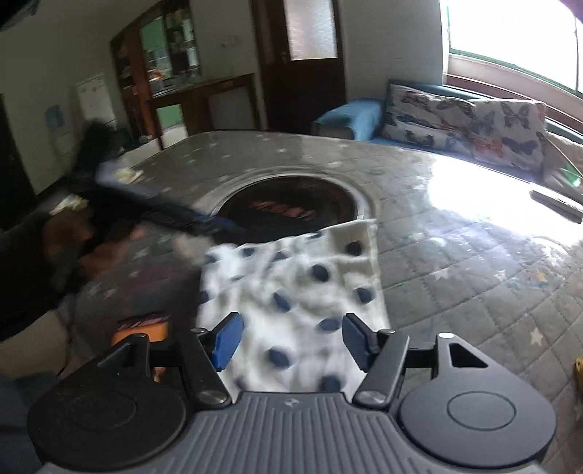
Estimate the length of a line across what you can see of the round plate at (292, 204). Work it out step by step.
Actual size ~ 20.9 cm
Opposite edges: (226, 218), (349, 194)
Size in the image = sqrt((349 - 226)**2 + (218 - 194)**2) = 125 px
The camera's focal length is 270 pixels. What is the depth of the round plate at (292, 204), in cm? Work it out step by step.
Depth = focal length * actual size / size in the image = 270 * 20.9 / 125 = 45.1 cm
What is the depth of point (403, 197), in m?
0.421
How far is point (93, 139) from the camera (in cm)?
16.5
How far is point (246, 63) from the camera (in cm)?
214.9
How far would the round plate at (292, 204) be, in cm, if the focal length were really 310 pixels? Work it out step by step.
Depth = focal length * actual size / size in the image = 310 * 20.9 / 125 = 51.8 cm
